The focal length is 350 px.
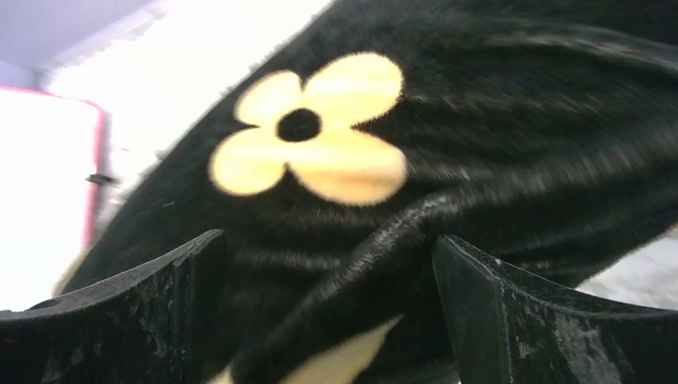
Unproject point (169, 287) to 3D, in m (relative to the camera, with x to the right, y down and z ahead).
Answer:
(-0.049, 0.027, 0.099)

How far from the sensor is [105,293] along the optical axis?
82mm

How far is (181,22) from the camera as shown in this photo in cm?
60.5

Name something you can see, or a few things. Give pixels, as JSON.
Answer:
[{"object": "fabric", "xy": [376, 249]}, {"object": "tan four-petal flower", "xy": [312, 129]}]

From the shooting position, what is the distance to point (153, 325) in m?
0.09

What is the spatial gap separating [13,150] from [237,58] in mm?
387

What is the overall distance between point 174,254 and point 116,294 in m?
0.03

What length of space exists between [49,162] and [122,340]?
2.157ft

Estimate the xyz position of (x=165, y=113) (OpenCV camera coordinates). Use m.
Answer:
(-0.298, -0.138, 0.585)

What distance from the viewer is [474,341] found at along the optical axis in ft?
0.33

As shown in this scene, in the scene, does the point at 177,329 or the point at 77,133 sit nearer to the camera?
the point at 177,329

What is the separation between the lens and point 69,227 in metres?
0.57

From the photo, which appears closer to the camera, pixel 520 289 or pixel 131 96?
pixel 520 289

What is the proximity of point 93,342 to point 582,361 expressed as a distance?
91mm

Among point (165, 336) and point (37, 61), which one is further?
point (37, 61)

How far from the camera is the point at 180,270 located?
0.11 metres

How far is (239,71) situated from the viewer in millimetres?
540

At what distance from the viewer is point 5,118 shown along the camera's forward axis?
1.790ft
